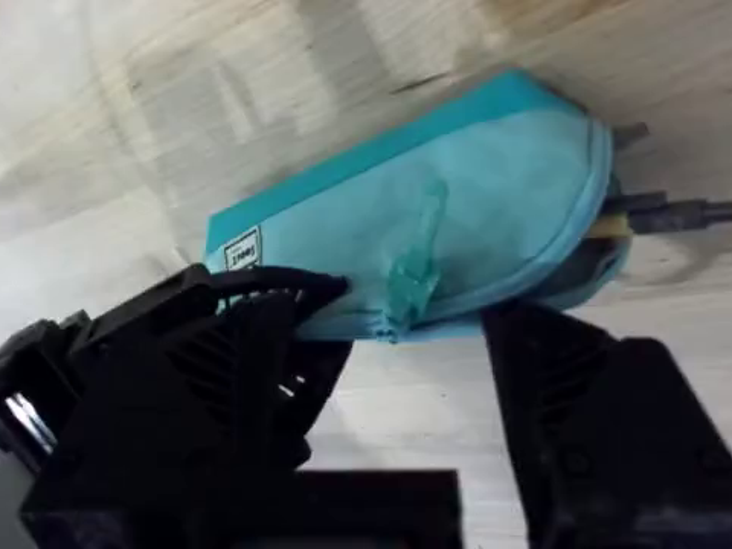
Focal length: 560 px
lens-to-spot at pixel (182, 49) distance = 29.6cm
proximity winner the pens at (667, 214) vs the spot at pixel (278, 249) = the pens at (667, 214)
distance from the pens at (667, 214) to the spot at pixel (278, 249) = 16.7cm
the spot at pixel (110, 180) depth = 37.9cm
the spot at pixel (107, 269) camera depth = 43.9cm
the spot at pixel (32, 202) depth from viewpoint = 43.0cm
